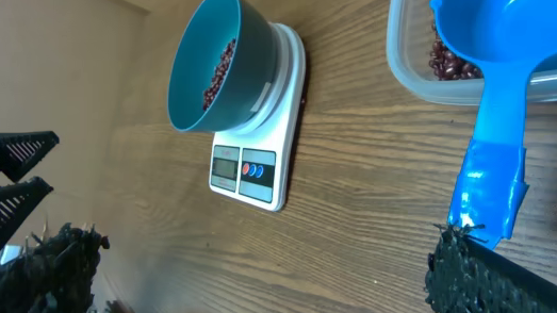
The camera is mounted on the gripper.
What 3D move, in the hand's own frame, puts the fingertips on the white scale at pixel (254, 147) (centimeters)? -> Left by 1.9 centimetres, down by 12.4 centimetres, forward by 28.1 centimetres
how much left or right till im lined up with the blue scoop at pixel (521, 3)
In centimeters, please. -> Right by 14.5 centimetres
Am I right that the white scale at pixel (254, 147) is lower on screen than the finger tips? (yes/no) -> No
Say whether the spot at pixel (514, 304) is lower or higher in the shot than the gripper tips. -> Lower
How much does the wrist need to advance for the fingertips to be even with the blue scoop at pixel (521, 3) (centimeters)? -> 13.7 centimetres
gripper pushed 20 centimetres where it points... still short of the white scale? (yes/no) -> Yes
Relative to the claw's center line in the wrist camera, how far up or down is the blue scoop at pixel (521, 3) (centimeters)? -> Up by 5.1 centimetres
